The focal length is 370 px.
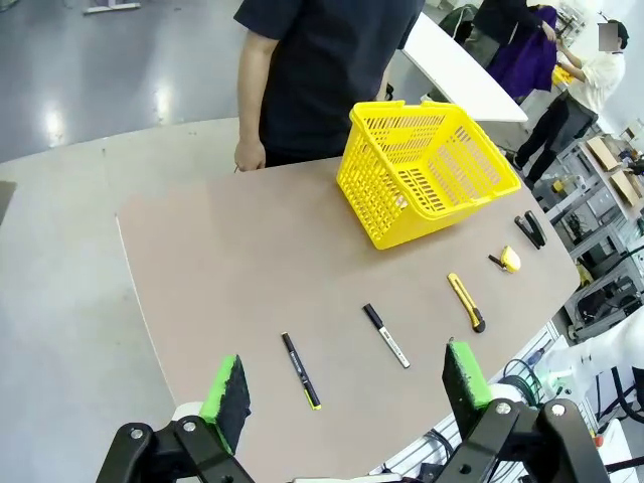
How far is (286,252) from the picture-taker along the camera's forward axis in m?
0.652

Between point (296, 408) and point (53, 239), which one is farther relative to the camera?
point (53, 239)

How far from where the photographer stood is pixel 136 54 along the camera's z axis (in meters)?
2.040

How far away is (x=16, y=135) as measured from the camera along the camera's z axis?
1.446 meters

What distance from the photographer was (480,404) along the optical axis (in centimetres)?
9.3

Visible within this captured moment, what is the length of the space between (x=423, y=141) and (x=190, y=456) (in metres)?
0.859

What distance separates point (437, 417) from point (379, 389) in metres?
0.132

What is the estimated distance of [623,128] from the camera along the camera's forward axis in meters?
2.235

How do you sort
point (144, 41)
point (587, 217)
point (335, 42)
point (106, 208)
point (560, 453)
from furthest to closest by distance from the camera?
point (587, 217), point (144, 41), point (106, 208), point (335, 42), point (560, 453)

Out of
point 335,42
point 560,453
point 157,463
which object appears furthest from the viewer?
point 335,42

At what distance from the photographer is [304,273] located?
0.644m

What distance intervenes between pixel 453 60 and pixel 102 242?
1783mm

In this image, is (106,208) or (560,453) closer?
(560,453)

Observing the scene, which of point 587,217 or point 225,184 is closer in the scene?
point 225,184

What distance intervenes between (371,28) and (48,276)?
1.467 m

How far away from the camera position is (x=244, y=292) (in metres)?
0.587

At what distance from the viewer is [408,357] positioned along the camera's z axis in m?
0.634

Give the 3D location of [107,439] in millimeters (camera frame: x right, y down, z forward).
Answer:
(-772, 703, 1026)

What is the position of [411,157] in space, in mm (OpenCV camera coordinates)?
(225, -217, 868)

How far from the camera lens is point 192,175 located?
5.602 ft

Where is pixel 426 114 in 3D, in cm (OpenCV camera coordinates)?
(23.3, -28.8, 74.5)

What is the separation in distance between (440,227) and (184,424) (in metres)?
0.761

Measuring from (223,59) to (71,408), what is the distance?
2316mm
